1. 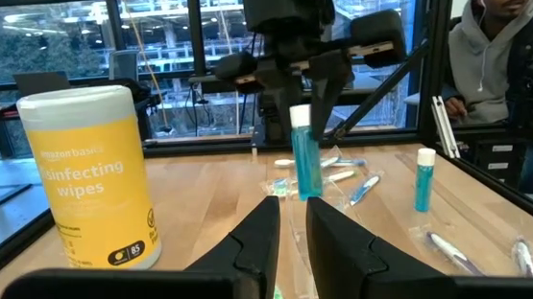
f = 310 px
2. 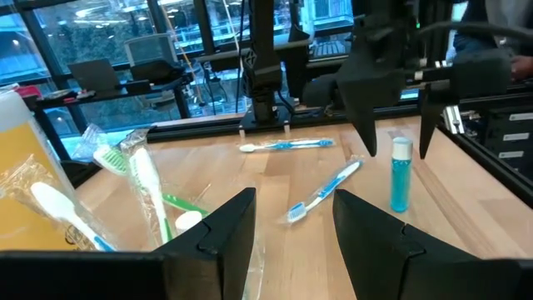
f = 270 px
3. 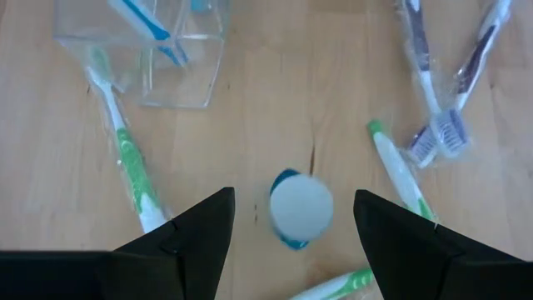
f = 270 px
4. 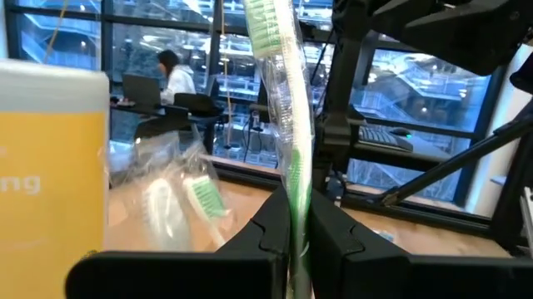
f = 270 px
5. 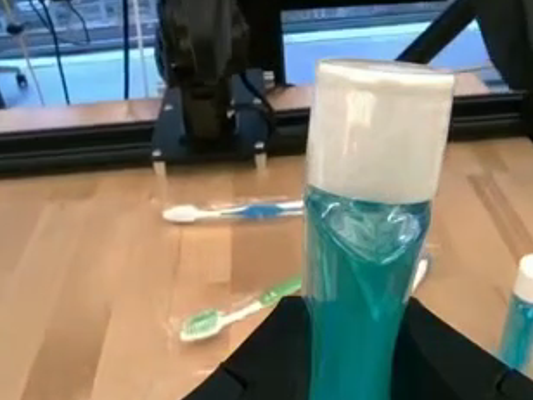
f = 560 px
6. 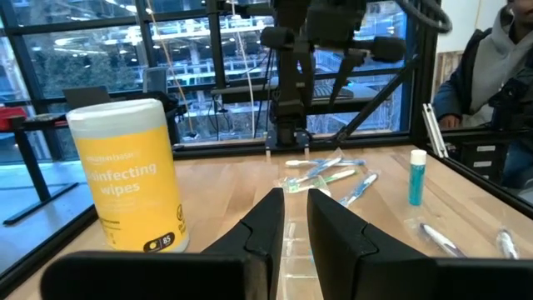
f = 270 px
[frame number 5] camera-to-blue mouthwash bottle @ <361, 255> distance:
8.7 centimetres.
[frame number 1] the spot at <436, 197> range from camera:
49.9 centimetres.
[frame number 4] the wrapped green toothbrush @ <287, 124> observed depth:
8.9 centimetres.
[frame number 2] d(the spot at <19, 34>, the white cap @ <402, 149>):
449.2 centimetres.
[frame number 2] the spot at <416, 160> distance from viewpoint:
43.4 centimetres.
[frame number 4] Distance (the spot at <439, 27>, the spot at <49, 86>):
25.5 centimetres.
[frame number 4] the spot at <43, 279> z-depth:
19.6 centimetres.
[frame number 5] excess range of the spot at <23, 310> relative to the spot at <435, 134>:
36.8 centimetres.
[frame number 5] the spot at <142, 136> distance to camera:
64.3 centimetres.
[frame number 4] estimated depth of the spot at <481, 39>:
18.9 centimetres.
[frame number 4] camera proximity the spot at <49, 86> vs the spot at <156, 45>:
The spot at <49, 86>.
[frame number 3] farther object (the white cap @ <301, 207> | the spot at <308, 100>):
The spot at <308, 100>.
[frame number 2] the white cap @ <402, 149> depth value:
30.2 centimetres.
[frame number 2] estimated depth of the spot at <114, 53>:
330.8 centimetres.
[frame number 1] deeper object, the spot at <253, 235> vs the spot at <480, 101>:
The spot at <480, 101>.
